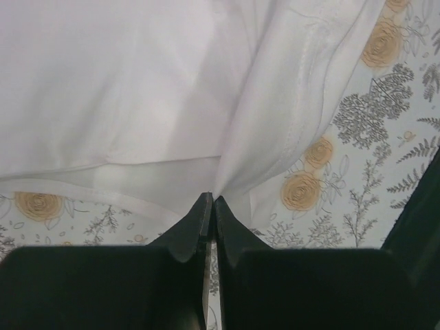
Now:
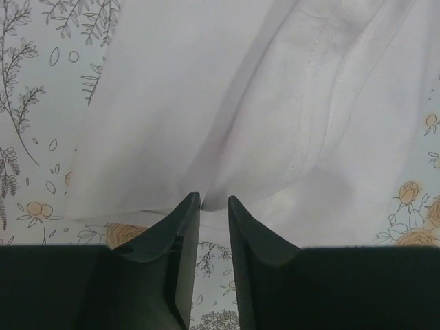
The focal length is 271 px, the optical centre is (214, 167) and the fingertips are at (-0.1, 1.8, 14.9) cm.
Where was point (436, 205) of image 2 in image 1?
[310, 149]
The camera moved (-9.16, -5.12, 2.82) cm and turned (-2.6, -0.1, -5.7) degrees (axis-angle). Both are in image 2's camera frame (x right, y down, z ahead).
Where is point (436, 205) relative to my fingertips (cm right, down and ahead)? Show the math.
Match in image 1: (310, 149)
Lens distortion: small
With the camera's turn undone = (310, 149) rotated by (2.6, 0.1, 5.7) degrees = (313, 146)
Disparity in x = 313 - 436 = -123 px
Pixels from centre = 313 - 214 = 99 px
Depth = (focal length * move right - pixels from centre * move ahead) / disparity = (271 * (-9.16) - 99 * 2.82) / (-123) = (-2482.36 - 279.18) / (-123) = -2761.54 / (-123) = 22.5 cm
Right of the camera: about 18.7 cm
Down from the camera: about 3.2 cm
Offset = (right, down, depth) - fingertips = (18.7, 3.2, 22.5) - (-0.1, 1.8, 14.9) = (18.8, 1.4, 7.6) cm
Would closing now pinch that exact spot? no
